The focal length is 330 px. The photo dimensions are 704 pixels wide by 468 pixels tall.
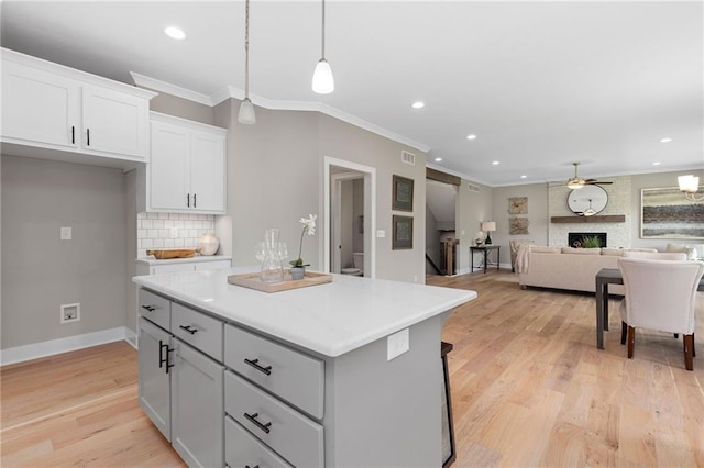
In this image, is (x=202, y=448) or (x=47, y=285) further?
(x=47, y=285)

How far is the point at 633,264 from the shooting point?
9.30 ft

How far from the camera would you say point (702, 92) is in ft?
11.6

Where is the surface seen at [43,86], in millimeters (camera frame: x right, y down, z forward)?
(-2307, -1106, 2445)

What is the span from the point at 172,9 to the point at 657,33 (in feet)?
11.6

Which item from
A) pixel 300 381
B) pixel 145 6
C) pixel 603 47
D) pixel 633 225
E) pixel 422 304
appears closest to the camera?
pixel 300 381

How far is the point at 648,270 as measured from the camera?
2.76 metres

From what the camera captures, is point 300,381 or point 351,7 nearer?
point 300,381

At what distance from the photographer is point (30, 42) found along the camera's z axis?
8.63ft

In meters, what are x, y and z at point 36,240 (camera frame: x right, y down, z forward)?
(-2.87, 0.06, 2.97)

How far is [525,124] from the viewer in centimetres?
464

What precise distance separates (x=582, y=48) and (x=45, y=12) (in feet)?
13.2

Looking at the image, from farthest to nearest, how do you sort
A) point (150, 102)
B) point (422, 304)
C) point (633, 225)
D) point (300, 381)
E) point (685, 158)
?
point (633, 225)
point (685, 158)
point (150, 102)
point (422, 304)
point (300, 381)

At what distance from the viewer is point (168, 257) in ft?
10.2

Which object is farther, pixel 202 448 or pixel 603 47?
pixel 603 47

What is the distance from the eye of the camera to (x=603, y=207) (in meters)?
8.69

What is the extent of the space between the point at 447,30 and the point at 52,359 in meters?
4.35

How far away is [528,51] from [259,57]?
2281mm

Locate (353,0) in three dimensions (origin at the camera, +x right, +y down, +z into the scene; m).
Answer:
(0.01, -1.52, 2.12)

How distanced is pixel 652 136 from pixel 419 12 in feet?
17.3

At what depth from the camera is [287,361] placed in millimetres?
1004

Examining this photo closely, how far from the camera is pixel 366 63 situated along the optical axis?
2941mm

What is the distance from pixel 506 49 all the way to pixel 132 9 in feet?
9.20
